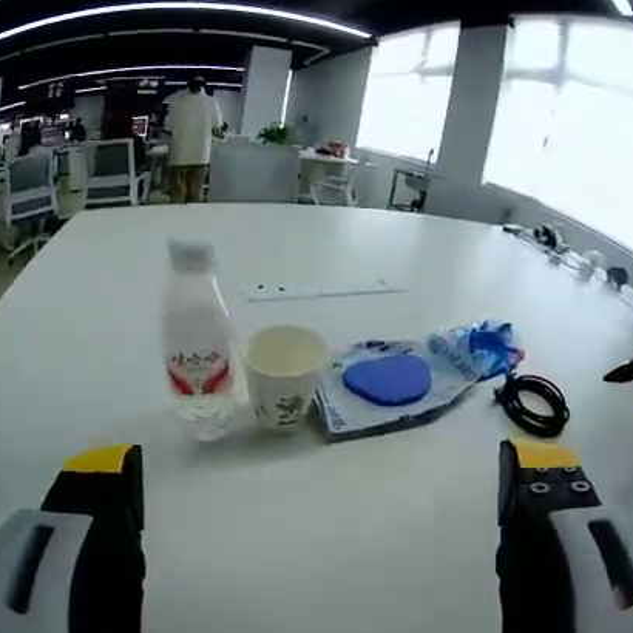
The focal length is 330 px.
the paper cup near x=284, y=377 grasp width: 5.4 centimetres
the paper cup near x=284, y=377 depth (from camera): 23.6 centimetres
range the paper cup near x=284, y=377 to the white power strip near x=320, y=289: 31.8 centimetres
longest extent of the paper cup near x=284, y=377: 9.3 centimetres
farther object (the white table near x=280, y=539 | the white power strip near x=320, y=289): the white power strip
